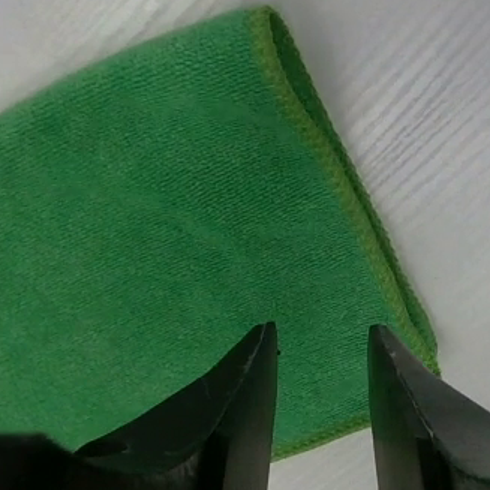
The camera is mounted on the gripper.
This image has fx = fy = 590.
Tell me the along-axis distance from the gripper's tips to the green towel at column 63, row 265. 3.9 centimetres
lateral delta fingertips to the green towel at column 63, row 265 8.3 centimetres left
